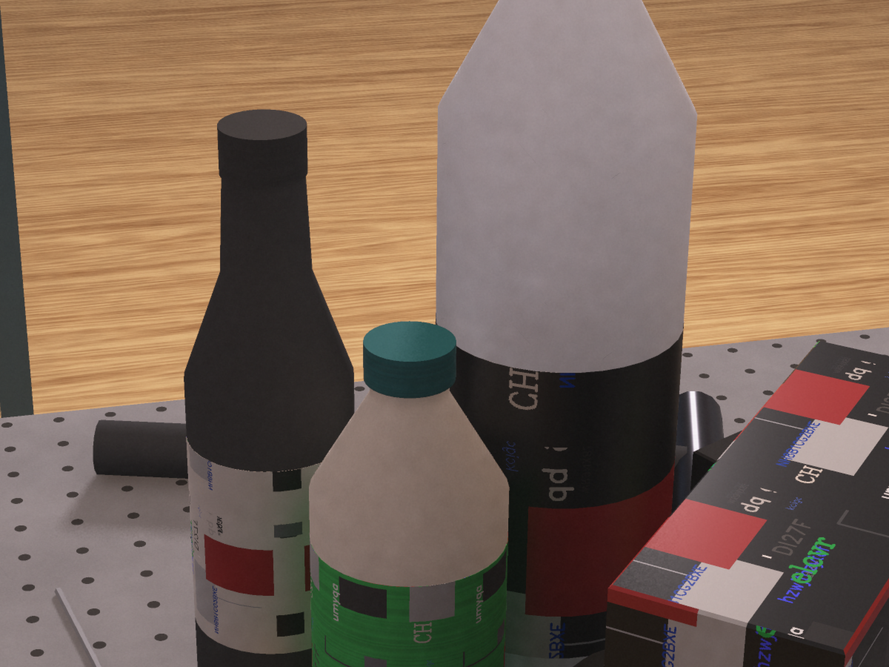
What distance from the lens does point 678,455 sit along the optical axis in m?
0.932

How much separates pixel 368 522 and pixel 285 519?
0.070m

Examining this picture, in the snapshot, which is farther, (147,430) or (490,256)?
(147,430)

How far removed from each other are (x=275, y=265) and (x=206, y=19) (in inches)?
140.40

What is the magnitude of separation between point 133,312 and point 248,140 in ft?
7.559

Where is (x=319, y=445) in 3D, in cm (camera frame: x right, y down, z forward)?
(-4.3, 3.9, 73.4)

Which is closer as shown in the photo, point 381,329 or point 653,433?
point 381,329

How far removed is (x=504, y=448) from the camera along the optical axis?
0.731 meters

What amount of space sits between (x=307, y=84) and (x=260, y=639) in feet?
10.346

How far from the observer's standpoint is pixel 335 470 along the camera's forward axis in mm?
690

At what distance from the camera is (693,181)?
344.1cm

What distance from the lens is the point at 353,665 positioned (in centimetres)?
70.2

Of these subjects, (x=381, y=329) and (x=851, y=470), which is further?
(x=381, y=329)

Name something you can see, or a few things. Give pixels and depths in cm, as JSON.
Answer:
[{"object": "bottle", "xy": [260, 404], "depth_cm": 72.1}]

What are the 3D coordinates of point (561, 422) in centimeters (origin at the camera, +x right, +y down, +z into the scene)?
(4.0, 3.0, 72.1)

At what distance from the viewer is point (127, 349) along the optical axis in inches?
112.69

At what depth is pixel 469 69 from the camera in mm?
704

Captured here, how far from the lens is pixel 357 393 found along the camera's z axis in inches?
40.82
